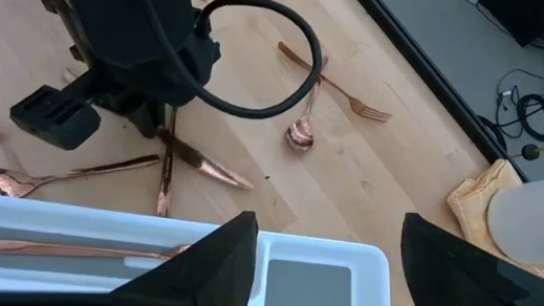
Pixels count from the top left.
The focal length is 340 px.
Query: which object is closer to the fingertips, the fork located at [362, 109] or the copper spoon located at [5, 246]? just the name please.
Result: copper spoon
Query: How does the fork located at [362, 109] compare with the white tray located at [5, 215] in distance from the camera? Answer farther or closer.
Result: farther
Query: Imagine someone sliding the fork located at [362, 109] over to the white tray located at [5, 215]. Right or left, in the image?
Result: left
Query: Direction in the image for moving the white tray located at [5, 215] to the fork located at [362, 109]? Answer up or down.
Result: up
